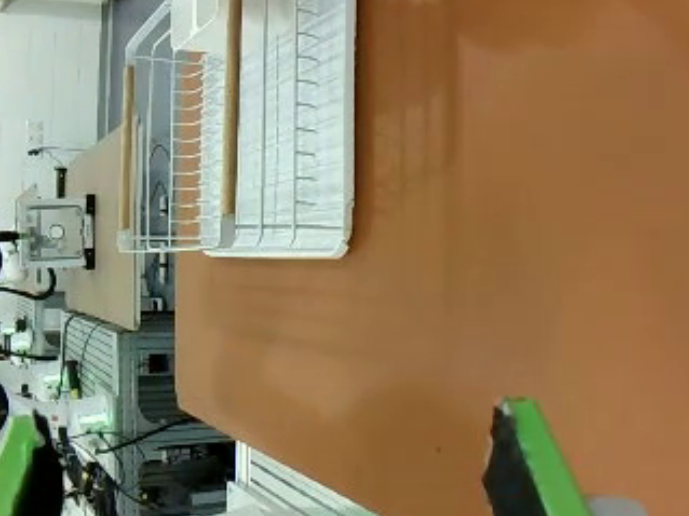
Prompt: what depth is the spot at pixel <48, 39> at
I need it in metres.
Response: 5.65 metres

Prompt: Report the depth value at the spot at pixel <219, 22>. I need it in metres.
Response: 0.75 metres

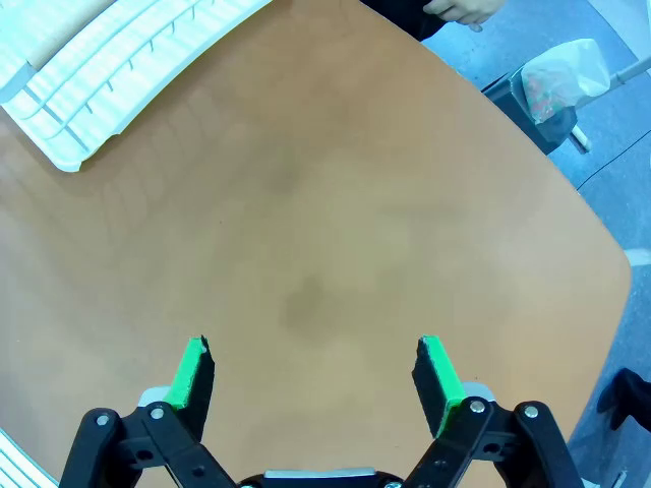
Prompt: what depth is the spot at pixel <488, 160> at
I need it in metres.
Response: 0.35 metres

Prompt: Report the depth value at the spot at pixel <593, 265>. I need it in metres.
Response: 0.37 metres

